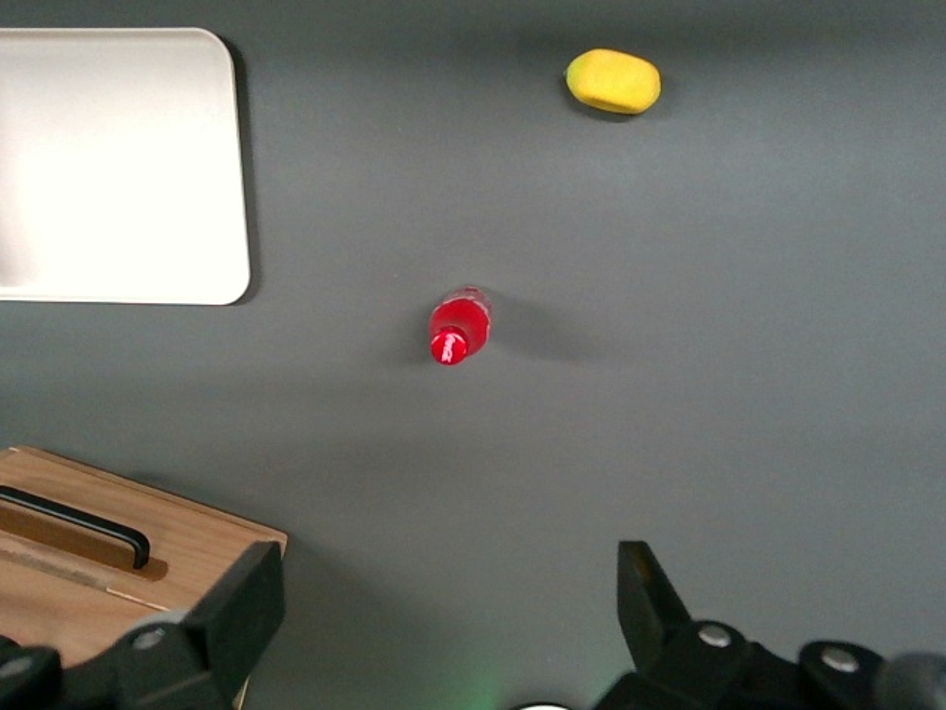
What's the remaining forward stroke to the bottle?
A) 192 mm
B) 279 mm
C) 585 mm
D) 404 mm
B

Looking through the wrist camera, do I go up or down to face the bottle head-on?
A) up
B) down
A

